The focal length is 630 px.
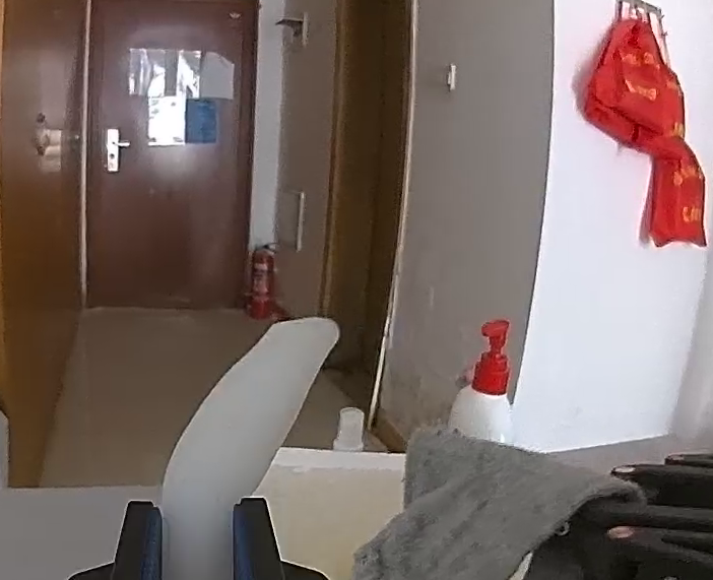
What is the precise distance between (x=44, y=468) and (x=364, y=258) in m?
1.74

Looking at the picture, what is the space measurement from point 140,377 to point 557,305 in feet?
6.30

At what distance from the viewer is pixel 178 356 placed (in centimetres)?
306.1

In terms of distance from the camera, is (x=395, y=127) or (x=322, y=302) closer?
(x=395, y=127)

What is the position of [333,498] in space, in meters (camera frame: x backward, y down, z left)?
(-0.296, 0.101, 0.009)

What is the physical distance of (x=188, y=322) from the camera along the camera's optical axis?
3.62m

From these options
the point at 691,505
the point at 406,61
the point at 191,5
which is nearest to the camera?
the point at 691,505

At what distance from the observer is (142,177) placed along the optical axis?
3617mm

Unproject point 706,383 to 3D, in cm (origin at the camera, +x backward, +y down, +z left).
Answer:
(-193.4, 27.7, -125.0)

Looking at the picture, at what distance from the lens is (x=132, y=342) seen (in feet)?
10.41

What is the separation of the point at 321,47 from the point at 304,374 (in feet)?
10.42

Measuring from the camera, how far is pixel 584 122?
150.8cm

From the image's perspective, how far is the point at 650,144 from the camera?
59.44 inches

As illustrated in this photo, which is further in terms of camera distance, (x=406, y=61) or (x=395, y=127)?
(x=395, y=127)

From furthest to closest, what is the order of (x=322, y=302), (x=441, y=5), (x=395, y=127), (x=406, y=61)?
(x=322, y=302) → (x=395, y=127) → (x=406, y=61) → (x=441, y=5)

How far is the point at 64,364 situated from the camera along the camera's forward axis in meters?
2.49

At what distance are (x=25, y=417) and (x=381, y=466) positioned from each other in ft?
5.04

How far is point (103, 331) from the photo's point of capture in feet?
10.79

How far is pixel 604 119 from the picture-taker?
4.810 ft

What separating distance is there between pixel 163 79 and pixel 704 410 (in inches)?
130.39

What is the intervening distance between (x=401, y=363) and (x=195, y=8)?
2.59 meters

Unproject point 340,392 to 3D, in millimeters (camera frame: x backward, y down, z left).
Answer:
(-2814, 461, 67)

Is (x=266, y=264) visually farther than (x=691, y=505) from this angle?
Yes
